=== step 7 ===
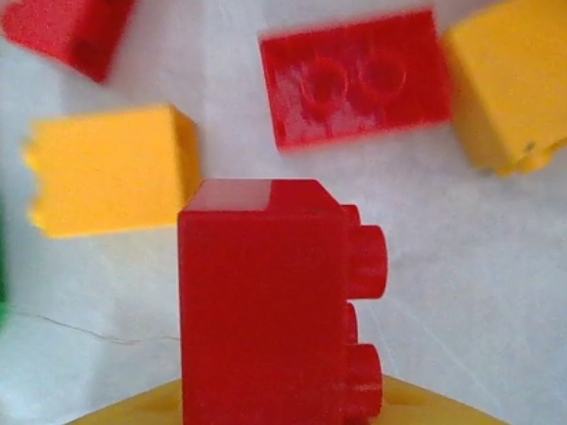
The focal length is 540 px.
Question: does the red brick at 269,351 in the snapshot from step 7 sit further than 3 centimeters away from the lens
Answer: yes

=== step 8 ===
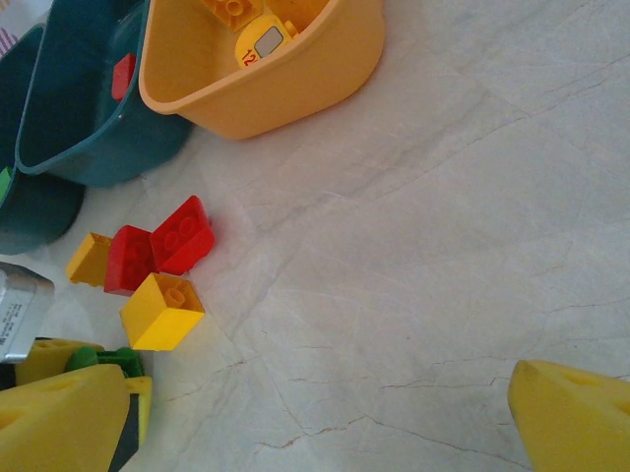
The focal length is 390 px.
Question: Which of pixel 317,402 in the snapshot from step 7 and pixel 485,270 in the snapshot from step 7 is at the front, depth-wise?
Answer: pixel 317,402 in the snapshot from step 7

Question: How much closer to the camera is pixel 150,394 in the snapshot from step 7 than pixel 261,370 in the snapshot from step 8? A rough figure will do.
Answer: 14 centimeters

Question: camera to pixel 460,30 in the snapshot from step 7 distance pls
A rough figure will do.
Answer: about 14 centimeters

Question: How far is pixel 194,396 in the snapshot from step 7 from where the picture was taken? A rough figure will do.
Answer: about 6 centimeters

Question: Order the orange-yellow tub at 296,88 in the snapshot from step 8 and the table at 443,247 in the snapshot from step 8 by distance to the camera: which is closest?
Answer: the table

